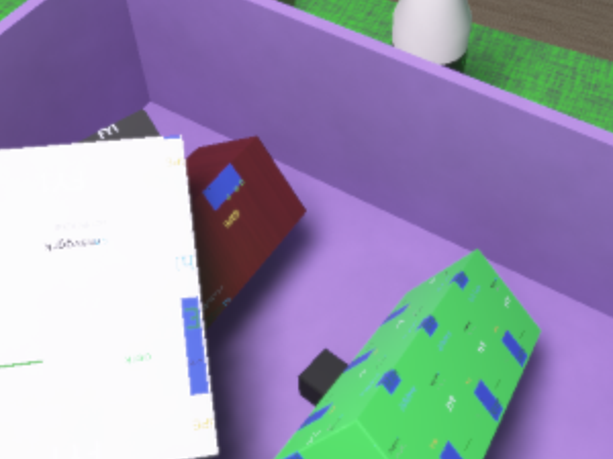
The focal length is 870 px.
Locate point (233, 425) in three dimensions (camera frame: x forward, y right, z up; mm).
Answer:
(604, -50, -135)

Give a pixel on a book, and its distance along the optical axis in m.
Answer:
(76,315), 0.496 m

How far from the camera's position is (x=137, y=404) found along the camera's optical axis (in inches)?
18.95

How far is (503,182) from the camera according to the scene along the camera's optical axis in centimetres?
60.6

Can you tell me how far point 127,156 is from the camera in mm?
536

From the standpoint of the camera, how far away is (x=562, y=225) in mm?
603

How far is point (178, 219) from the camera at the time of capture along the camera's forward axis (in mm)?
524

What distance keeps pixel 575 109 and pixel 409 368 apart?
1.359 feet

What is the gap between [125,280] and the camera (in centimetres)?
50.7

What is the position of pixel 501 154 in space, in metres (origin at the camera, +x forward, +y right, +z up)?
(0.587, 0.134, 0.052)

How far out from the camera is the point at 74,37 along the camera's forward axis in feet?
2.205

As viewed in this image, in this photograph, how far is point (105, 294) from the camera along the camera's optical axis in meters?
0.502
